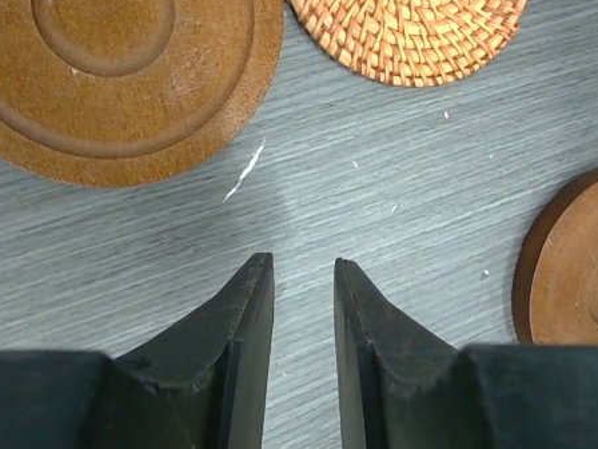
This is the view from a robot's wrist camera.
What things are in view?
Two smooth brown round pieces, a woven tan round piece and dark gripper fingers over a grey wood-grain surface.
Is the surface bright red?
No, it's grey.
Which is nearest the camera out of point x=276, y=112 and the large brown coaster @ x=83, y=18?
the large brown coaster @ x=83, y=18
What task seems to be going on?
Perhaps picking up or arranging round mats.
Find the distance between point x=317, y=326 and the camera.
20.6 cm
